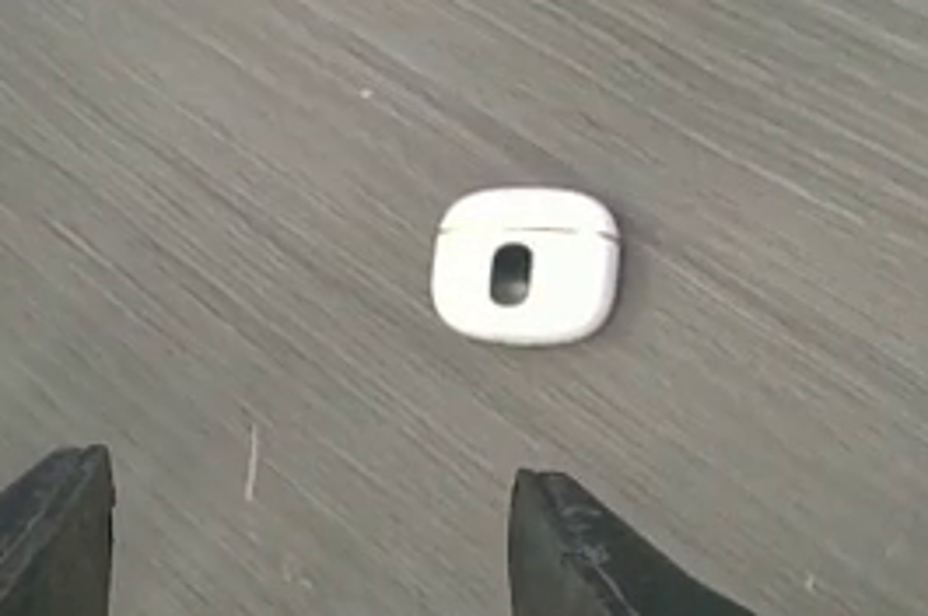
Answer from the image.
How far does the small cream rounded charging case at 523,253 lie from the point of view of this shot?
0.398 m
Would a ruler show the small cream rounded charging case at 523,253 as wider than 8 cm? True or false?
false
